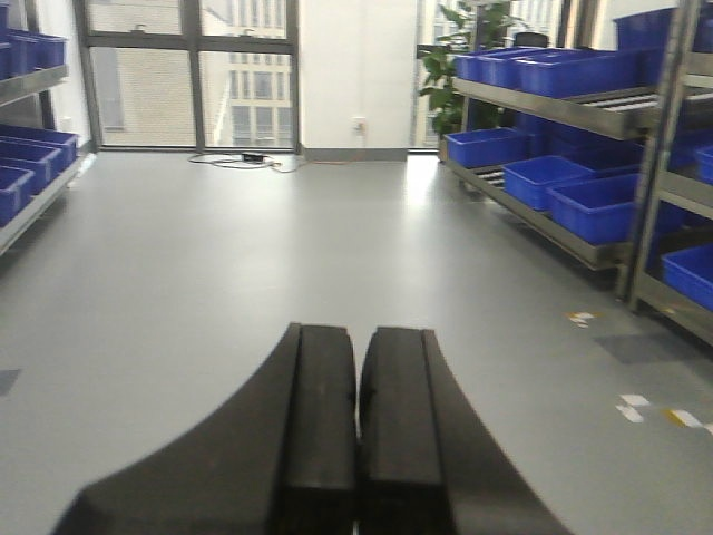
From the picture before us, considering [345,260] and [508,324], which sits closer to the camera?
[508,324]

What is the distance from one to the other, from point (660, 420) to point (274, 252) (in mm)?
1699

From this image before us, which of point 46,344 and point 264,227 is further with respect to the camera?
point 264,227

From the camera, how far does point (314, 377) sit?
0.101 meters

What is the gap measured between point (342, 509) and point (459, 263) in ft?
8.253

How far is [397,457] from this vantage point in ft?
0.265

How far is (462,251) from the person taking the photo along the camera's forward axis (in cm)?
265.6

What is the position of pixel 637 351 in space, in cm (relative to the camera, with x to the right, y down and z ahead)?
(98.9, 36.5, 186.9)

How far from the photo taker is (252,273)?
2413 millimetres

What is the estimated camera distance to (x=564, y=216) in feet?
7.958

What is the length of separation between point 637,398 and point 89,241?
2.356 metres

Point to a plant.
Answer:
(447, 109)

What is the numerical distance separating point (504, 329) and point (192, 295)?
1209 millimetres

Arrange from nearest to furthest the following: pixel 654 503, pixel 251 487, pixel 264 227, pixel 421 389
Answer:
pixel 251 487
pixel 421 389
pixel 654 503
pixel 264 227

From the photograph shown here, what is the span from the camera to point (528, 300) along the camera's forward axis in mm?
2203

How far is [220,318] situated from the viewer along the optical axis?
204.7 cm

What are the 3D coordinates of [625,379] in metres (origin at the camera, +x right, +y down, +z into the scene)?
(0.885, 0.428, 1.745)

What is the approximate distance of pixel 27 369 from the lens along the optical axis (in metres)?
1.713
